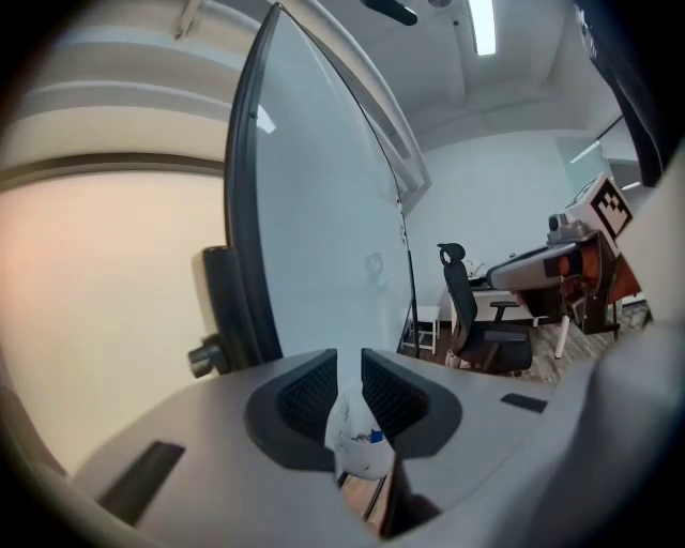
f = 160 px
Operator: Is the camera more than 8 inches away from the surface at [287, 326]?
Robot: no
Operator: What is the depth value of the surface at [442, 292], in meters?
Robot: The surface at [442, 292] sits about 1.911 meters away.
